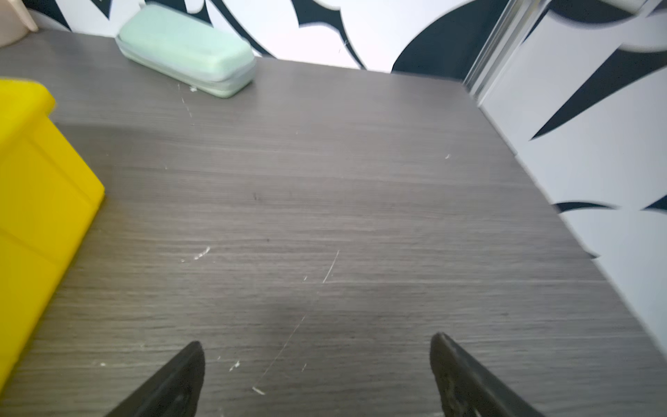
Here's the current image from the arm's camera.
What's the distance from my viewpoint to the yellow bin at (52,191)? 13.5 cm
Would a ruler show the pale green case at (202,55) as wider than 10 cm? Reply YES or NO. NO
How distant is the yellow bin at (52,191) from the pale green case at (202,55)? 17.8 cm
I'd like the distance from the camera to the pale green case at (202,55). 24.1 cm
